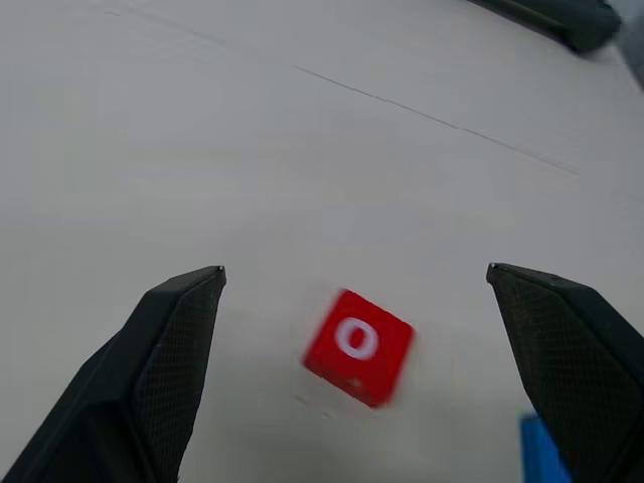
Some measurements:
Which is closer to the camera if you compare the spot at pixel (521, 331) and the spot at pixel (154, 355)? -> the spot at pixel (154, 355)
What's the distance from my viewpoint to the spot at pixel (178, 47)? -> 22.7 cm
Let me know the depth of the spot at pixel (568, 351). -> 7.2 cm
Is the spot at pixel (212, 290) farther from the camera than the spot at pixel (369, 405), or is it the other way around? -> the spot at pixel (369, 405)
What's the length of the vector from the spot at pixel (568, 351) to the spot at pixel (154, 355)? -> 7.3 cm
The spot at pixel (335, 351) is less than 30 cm from camera, true? Yes or no? -> yes
